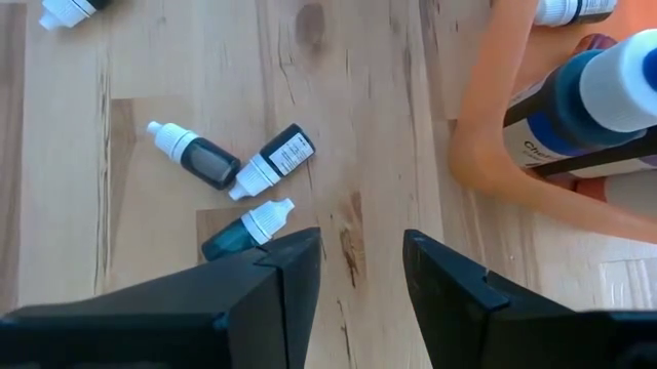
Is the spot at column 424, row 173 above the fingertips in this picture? yes
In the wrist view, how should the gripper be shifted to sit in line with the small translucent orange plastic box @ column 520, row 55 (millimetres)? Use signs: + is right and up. +61, +58
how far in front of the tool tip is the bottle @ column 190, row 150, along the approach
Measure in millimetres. 60
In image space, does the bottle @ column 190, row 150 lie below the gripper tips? no
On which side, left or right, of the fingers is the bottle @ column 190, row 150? left
